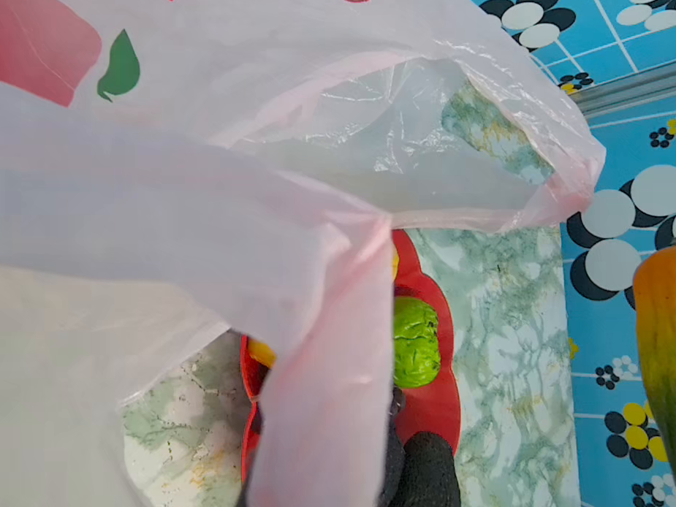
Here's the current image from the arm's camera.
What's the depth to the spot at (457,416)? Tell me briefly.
49.4 cm from the camera.
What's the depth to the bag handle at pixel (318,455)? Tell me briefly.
8.9 cm from the camera.
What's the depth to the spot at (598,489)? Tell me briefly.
83.5 cm from the camera.
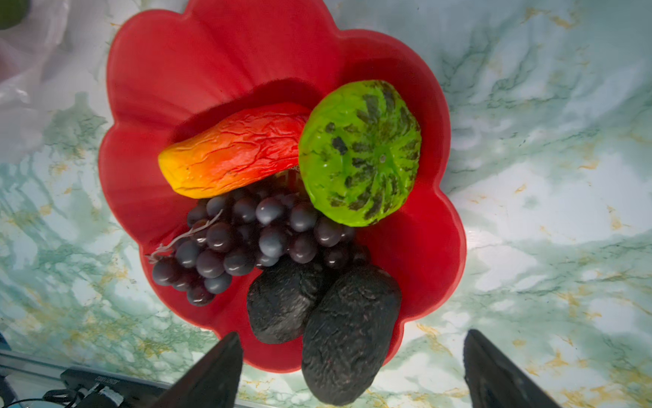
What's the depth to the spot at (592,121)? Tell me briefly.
13.6 cm from the camera.
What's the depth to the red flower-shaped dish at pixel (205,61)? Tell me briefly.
16.3 cm from the camera.
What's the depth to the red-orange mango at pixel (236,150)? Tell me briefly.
16.1 cm from the camera.
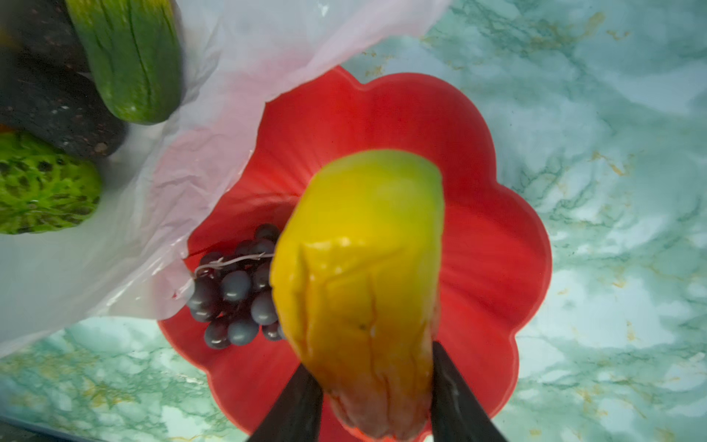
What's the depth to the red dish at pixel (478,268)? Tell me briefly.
16.5 cm from the camera.
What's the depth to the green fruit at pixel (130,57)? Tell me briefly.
15.2 cm from the camera.
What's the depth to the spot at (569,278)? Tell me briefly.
19.2 cm from the camera.
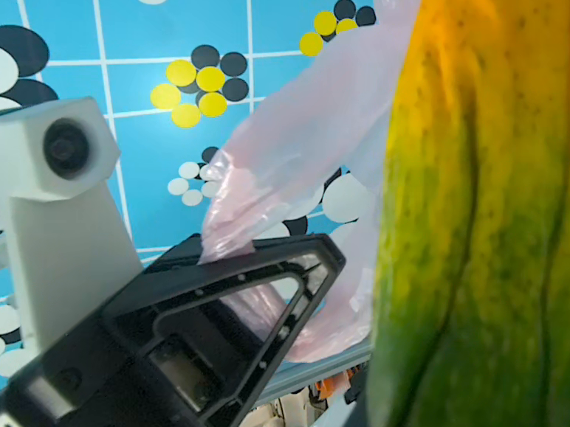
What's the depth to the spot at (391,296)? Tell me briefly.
6.7 cm from the camera.
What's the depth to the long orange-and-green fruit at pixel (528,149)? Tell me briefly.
5.7 cm from the camera.
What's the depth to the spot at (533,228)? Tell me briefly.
5.7 cm from the camera.
